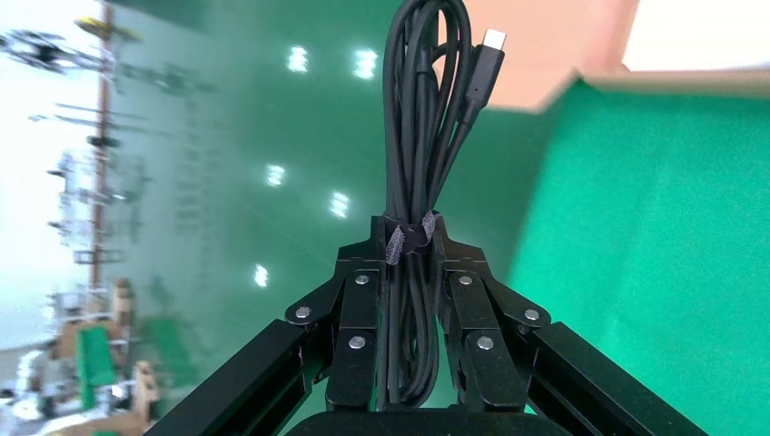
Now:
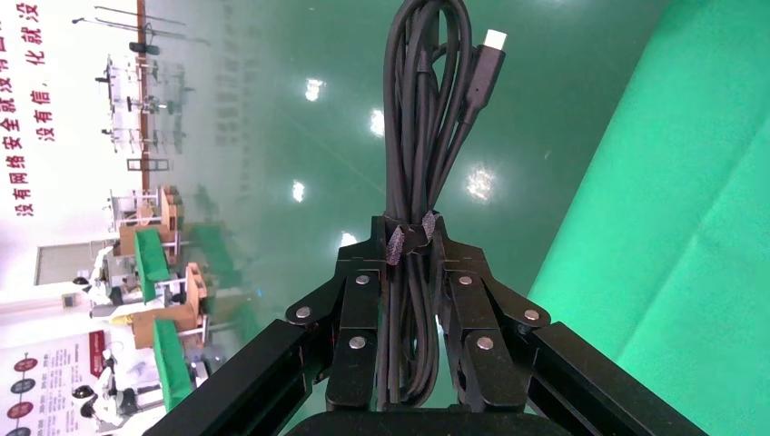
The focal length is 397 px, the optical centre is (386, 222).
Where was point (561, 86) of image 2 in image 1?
[486, 179]
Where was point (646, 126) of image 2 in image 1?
[558, 212]
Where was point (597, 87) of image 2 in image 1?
[516, 179]
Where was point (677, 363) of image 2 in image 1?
out of view
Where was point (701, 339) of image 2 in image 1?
hidden
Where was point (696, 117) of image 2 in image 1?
[595, 203]
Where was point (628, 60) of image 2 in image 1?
[537, 157]
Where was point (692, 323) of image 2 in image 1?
hidden
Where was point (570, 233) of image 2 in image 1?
hidden
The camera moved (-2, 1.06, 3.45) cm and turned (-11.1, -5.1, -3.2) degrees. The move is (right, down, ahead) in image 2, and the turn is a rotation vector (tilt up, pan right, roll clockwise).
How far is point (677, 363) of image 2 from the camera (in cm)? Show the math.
Match in image 1: out of view, so can't triangulate
Depth ~ 40.3 cm
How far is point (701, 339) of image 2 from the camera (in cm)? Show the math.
Match in image 1: hidden, so can't triangulate
Depth ~ 38.6 cm
